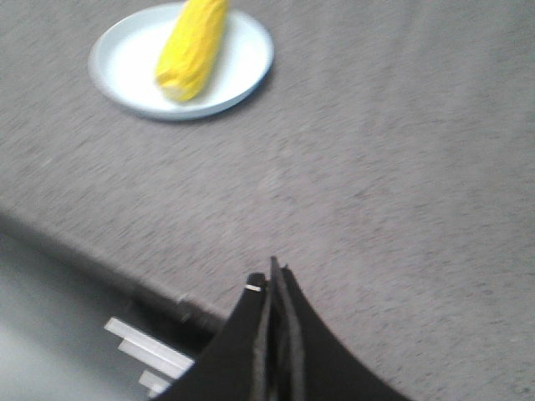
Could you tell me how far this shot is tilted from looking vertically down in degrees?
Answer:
36
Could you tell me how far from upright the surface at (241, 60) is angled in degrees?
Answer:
80
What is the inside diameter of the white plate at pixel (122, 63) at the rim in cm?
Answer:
17.9
